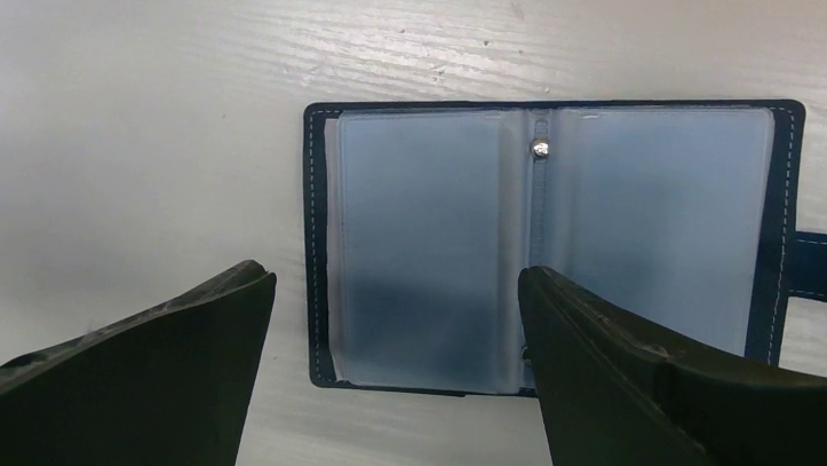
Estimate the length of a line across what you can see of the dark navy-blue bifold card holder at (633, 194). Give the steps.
True size ≈ 16.2 cm
Opposite edges: (306, 249), (796, 246)
Apparent size = √((796 − 306)² + (249 − 246)²) = 490 px
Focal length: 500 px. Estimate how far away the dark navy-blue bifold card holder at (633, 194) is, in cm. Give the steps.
Distance from the camera = focal length × true size ÷ apparent size = 500 × 16.2 ÷ 490 = 16.5 cm
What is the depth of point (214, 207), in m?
0.18
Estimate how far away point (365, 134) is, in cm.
17.1
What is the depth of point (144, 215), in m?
0.19
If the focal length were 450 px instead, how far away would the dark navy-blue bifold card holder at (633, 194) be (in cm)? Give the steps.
Distance from the camera = focal length × true size ÷ apparent size = 450 × 16.2 ÷ 490 = 14.9 cm
